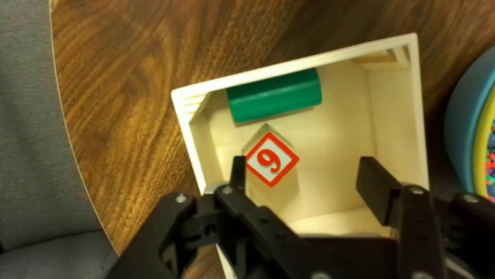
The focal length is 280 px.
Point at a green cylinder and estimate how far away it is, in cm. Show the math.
Position in the image: (275, 96)
Edges: (229, 107), (320, 86)
Span in pixels = sqrt((320 - 229)^2 + (107 - 86)^2) = 93 px
Actual span: about 6.1 cm
Distance = focal length * actual span / span in pixels = 280 * 6.1 / 93 = 18.4 cm
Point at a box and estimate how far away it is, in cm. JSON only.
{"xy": [419, 116], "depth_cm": 16.0}
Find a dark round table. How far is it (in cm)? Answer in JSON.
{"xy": [127, 77], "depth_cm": 21.0}
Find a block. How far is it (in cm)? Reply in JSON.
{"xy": [272, 160], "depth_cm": 19.5}
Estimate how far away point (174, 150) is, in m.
0.22
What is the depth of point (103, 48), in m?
0.20
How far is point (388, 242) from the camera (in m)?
0.09
